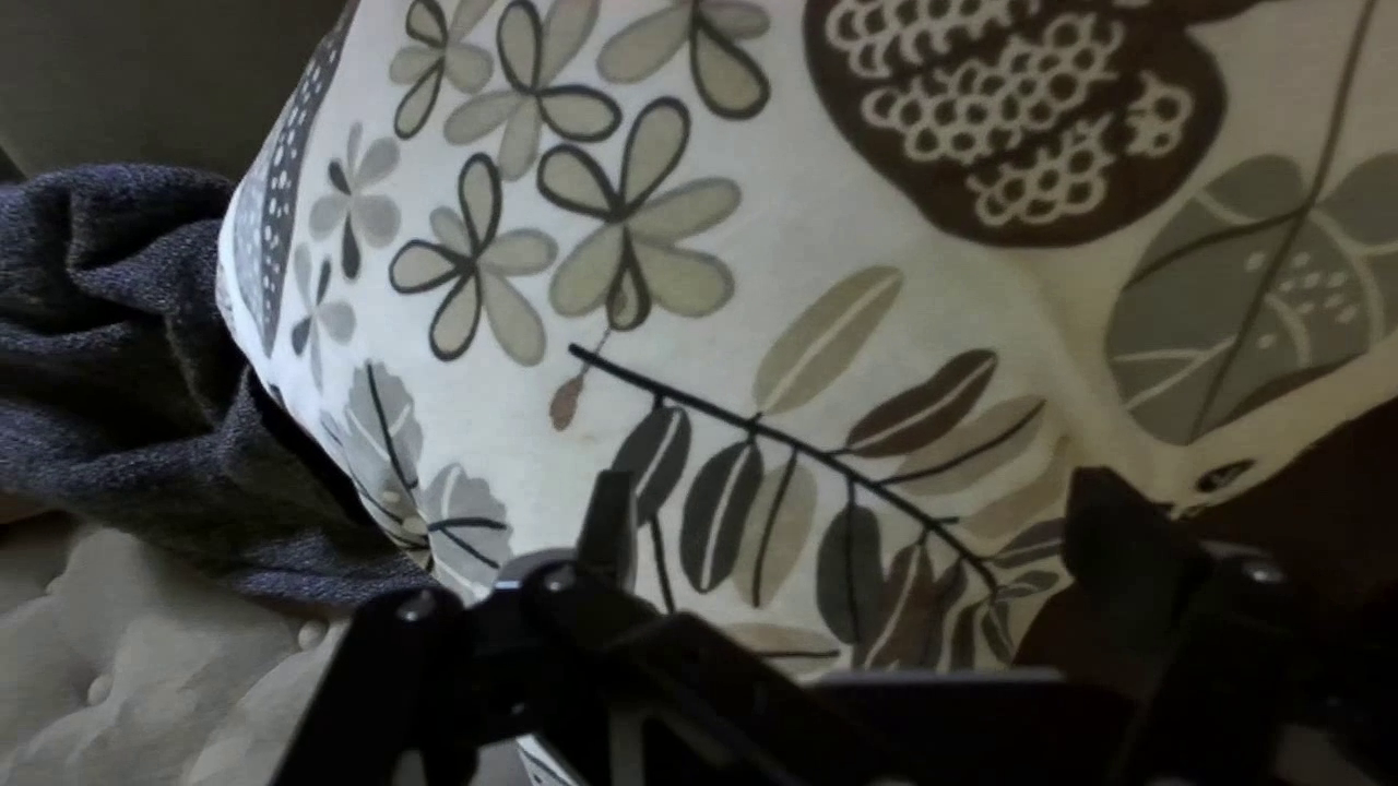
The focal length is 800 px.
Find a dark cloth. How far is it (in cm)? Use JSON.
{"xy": [120, 361], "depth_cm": 42.7}
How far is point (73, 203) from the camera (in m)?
0.385
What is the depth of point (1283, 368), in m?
0.231
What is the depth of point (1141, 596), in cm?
13.3
